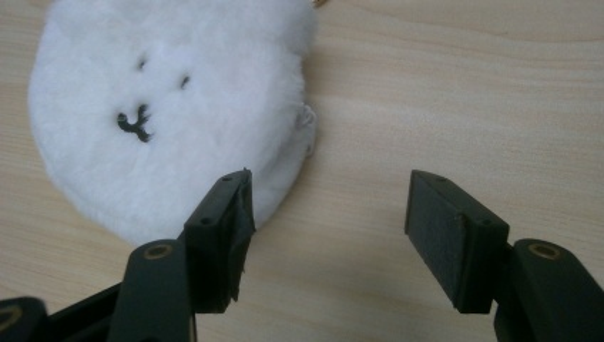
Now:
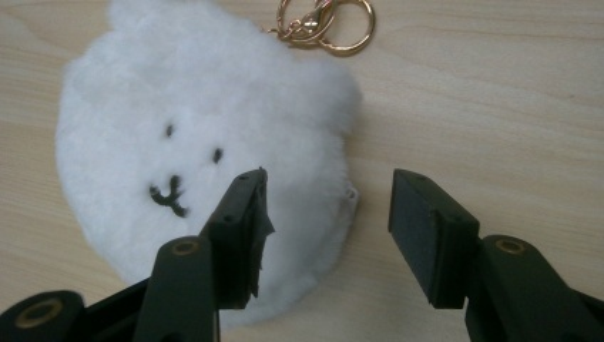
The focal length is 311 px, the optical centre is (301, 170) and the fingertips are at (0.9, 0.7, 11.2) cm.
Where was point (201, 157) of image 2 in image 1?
[169, 81]
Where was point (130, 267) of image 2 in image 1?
[88, 190]
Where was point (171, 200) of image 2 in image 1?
[137, 125]
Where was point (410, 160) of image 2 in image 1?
[367, 94]
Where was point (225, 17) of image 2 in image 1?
out of view
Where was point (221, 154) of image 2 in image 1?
[188, 78]
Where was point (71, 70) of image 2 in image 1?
[55, 6]
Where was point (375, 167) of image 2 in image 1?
[334, 101]
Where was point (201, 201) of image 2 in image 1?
[166, 122]
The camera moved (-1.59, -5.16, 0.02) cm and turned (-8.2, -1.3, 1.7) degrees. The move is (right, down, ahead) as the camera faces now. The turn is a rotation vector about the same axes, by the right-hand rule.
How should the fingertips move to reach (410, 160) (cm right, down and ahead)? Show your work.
In image 1: (367, 94)
Lens distortion: small
With the camera's turn undone = (367, 94) rotated by (8.2, 1.3, -1.7) degrees = (375, 42)
Parallax in y = 42 - 160 = -118 px
Pixels from centre = 42 - 170 = -128 px
Depth = (focal length * move down - pixels from centre * move ahead) / parallax = (311 * (-5.16) - (-128) * 0.02) / (-118) = (-1604.76 - (-2.56)) / (-118) = -1602.2 / (-118) = 13.6 cm
Right of the camera = (x - centre x) * depth / focal length = (410 - 301) * 13.6 / 311 = 4.8 cm
Down from the camera = (y - centre y) * depth / focal length = (160 - 170) * 13.6 / 311 = -0.4 cm
From the fingertips = (right, down, depth) - fingertips = (4.8, -0.4, 13.6) - (0.9, 0.7, 11.2) = (3.9, -1.1, 2.4) cm
Between the fingers? no
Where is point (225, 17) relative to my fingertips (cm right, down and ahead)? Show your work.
In image 1: out of view, so can't triangulate
Depth by eye ≈ 14.2 cm
Right of the camera = (x - centre x) * depth / focal length = (225 - 301) * 14.2 / 311 = -3.5 cm
Down from the camera = (y - centre y) * depth / focal length = (17 - 170) * 14.2 / 311 = -7.0 cm
From the fingertips = (right, down, depth) - fingertips = (-3.5, -7.0, 14.2) - (0.9, 0.7, 11.2) = (-4.4, -7.7, 3.0) cm
Between the fingers? no
